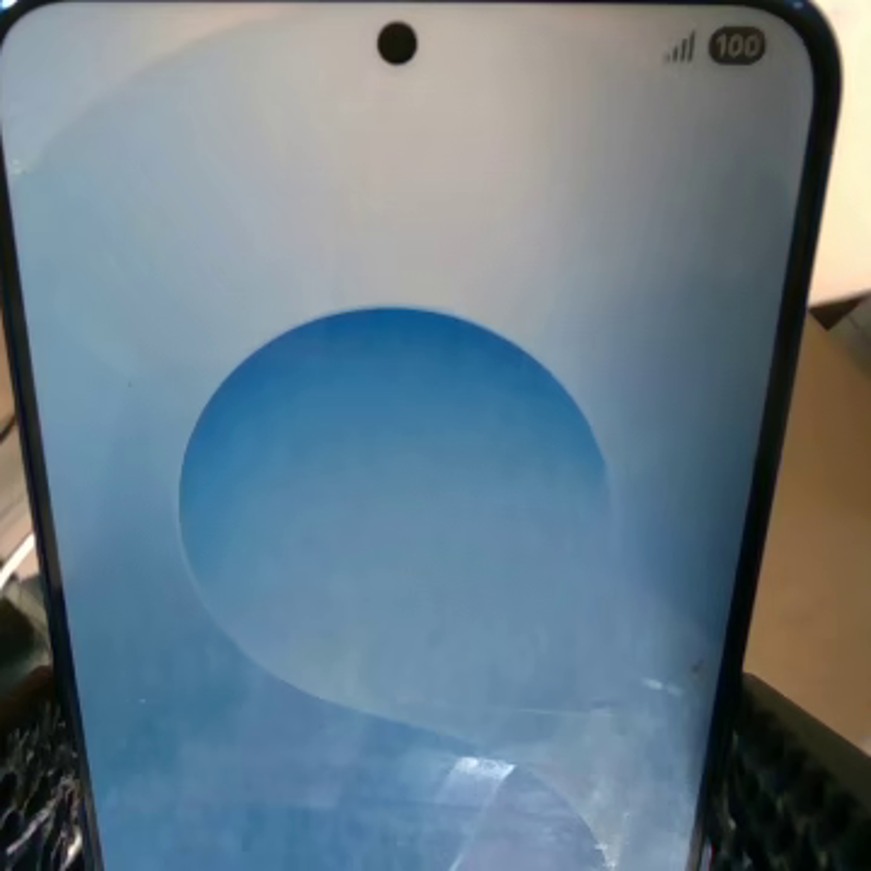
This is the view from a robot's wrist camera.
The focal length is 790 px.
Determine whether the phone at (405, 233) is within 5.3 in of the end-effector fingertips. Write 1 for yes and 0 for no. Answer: 1
